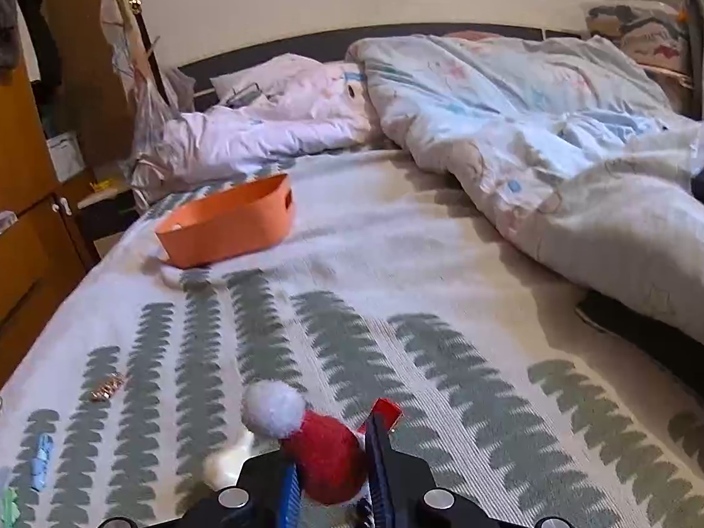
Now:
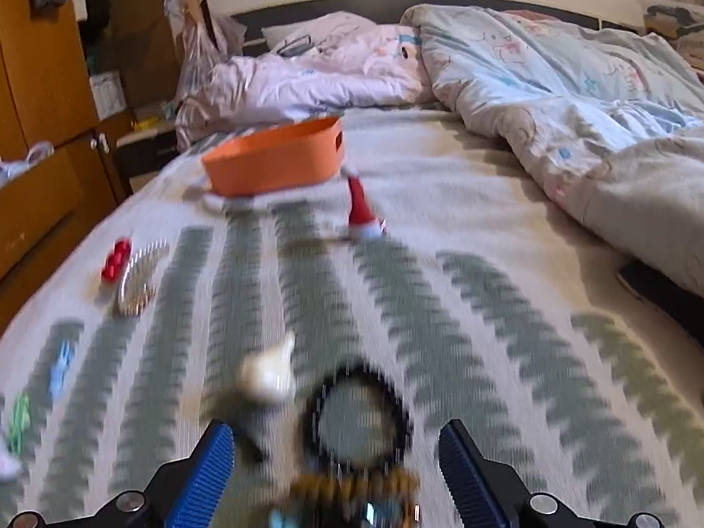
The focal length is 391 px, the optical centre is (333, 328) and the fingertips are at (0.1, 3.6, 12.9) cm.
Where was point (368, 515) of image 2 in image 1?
out of view
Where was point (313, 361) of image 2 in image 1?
[274, 447]
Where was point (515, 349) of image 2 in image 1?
[471, 417]
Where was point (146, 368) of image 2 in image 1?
[121, 459]
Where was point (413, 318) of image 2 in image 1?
[367, 395]
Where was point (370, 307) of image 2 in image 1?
[325, 385]
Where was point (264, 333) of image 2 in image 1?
[227, 419]
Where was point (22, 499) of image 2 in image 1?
out of view
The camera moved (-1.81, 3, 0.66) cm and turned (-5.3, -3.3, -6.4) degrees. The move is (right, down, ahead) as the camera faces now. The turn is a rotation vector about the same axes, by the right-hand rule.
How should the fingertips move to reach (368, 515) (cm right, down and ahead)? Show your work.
Match in image 1: out of view, so can't triangulate
Depth by eye ≈ 13.7 cm
Right of the camera ≈ 1.3 cm
Down from the camera ≈ 7.2 cm
From the fingertips = (right, down, depth) − fingertips = (1.3, 7.2, 13.7) − (0.1, 3.6, 12.9) = (1.2, 3.6, 0.8) cm
Between the fingers? no
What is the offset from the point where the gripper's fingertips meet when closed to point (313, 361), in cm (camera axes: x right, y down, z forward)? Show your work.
Match in image 1: (274, 447)
Lens distortion: too large to triangulate
Depth by eye ≈ 23.6 cm
Right of the camera = (x − centre x) × depth ÷ focal length = (313 − 333) × 23.6 ÷ 391 = -1.2 cm
Down from the camera = (y − centre y) × depth ÷ focal length = (361 − 328) × 23.6 ÷ 391 = 2.0 cm
From the fingertips = (right, down, depth) − fingertips = (-1.2, 2.0, 23.6) − (0.1, 3.6, 12.9) = (-1.3, -1.6, 10.7) cm
Between the fingers? no
